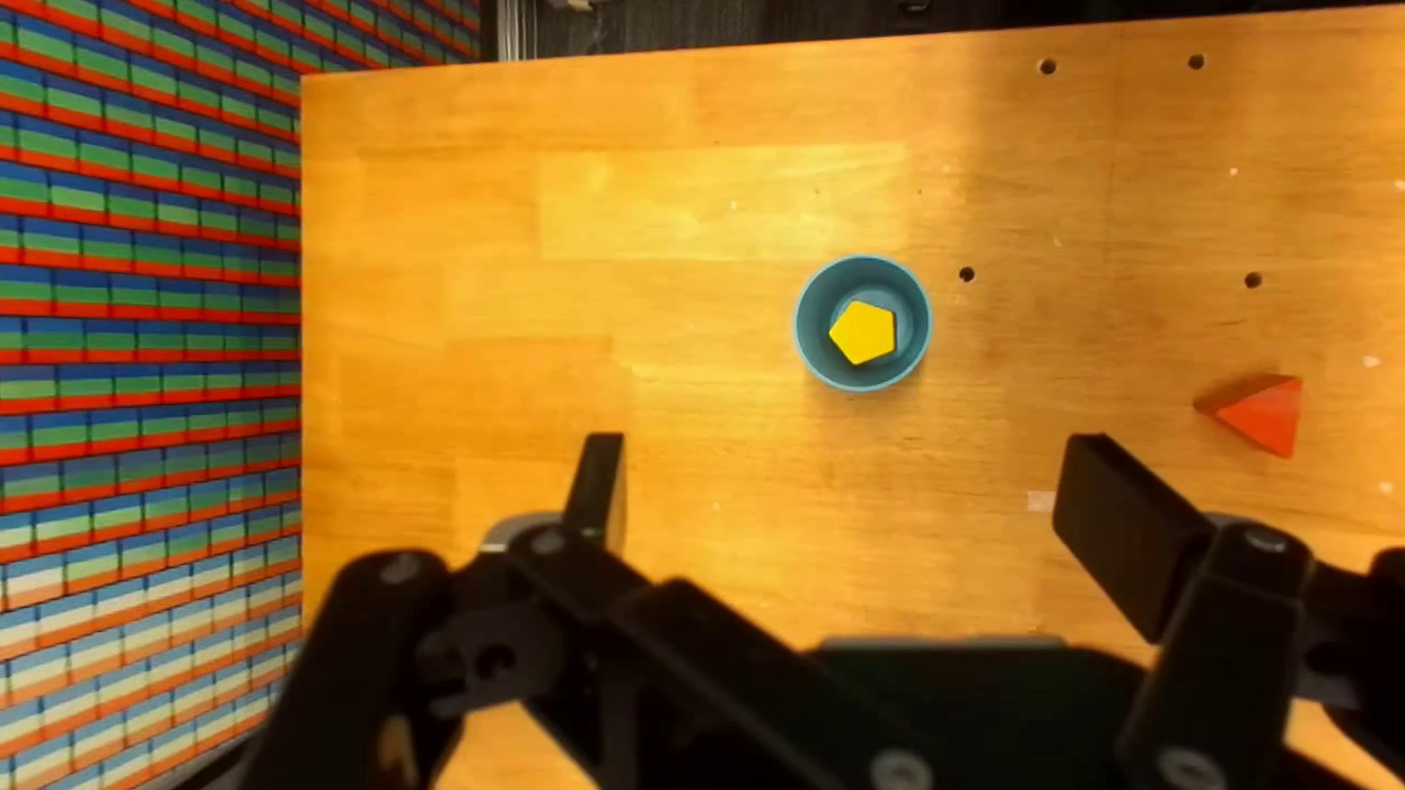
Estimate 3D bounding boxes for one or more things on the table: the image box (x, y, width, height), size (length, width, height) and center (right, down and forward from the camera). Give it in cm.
red triangular block: [1195, 375, 107, 84]; [4.7, 3.8, 4.2]; [31.4, 0.5, 45.9] cm
blue bowl: [793, 256, 139, 136]; [8.0, 7.9, 4.5]; [10.5, -4.5, 51.6] cm

